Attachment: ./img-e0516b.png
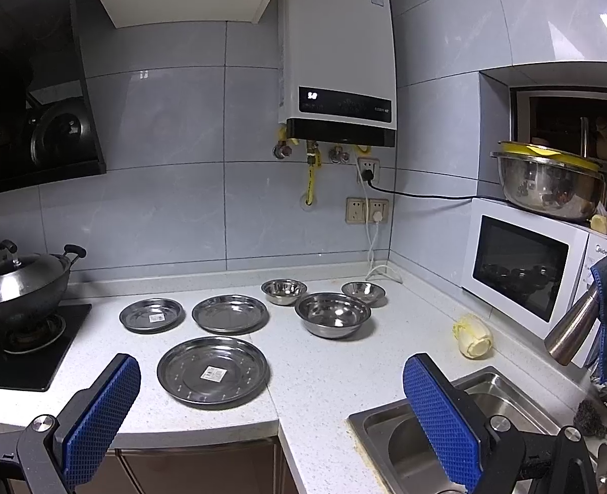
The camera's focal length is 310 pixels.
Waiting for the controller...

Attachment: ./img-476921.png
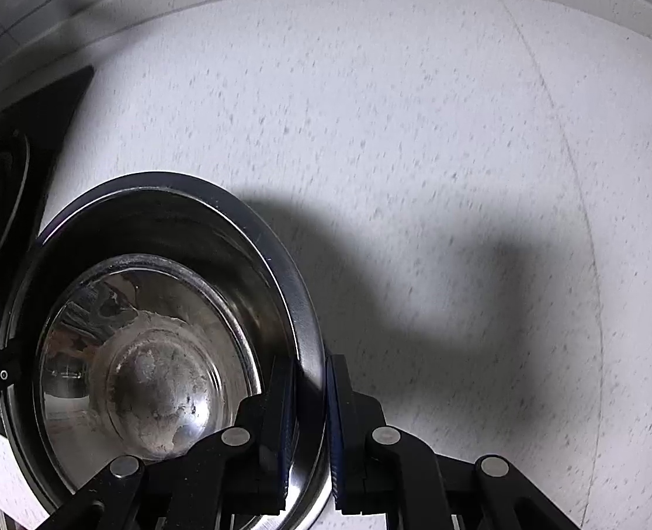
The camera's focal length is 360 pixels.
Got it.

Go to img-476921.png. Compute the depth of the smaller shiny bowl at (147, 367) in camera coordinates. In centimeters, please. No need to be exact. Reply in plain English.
The camera is 15 centimetres from the smaller shiny bowl at (147, 367).
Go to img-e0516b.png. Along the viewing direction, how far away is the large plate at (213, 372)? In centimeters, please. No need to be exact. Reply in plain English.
I'd estimate 53 centimetres.
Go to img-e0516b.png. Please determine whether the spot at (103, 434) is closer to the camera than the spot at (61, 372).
Yes
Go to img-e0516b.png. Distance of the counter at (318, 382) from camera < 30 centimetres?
No
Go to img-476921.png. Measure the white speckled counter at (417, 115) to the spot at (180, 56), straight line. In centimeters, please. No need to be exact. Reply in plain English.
Roughly 22 centimetres.
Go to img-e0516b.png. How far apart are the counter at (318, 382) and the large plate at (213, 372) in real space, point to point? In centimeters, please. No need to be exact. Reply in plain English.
The distance is about 20 centimetres.
